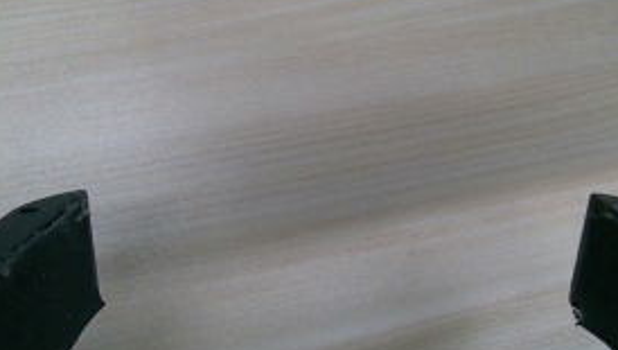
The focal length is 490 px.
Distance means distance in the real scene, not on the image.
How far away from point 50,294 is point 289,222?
0.211 ft

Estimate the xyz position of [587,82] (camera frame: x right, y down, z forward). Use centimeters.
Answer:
(8.6, -2.9, 15.5)

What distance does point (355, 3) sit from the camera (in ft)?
0.512

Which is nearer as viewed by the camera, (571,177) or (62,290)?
(62,290)

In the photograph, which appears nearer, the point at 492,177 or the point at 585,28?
the point at 492,177

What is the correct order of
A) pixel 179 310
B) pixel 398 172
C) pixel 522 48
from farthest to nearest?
pixel 522 48
pixel 398 172
pixel 179 310

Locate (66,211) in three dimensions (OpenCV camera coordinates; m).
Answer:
(-0.040, 0.006, 0.080)

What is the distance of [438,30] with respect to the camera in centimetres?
15.6

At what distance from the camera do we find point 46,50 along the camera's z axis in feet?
0.451

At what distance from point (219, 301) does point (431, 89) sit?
0.283 feet

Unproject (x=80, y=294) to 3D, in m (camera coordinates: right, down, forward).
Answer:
(-0.040, 0.021, 0.083)

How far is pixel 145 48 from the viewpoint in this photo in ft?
0.464

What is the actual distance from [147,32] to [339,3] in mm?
60

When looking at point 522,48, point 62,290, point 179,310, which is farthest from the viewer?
point 522,48

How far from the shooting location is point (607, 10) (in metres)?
0.167

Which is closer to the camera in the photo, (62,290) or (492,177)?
(62,290)

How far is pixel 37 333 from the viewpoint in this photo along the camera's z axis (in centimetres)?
7.1

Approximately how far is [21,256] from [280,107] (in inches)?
3.35

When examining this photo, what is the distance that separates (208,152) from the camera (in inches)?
5.20

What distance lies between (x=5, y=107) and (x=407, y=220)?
0.113 metres

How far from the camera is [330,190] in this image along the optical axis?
13.2 cm

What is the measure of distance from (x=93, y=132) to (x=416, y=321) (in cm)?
9.8

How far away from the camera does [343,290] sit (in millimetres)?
123
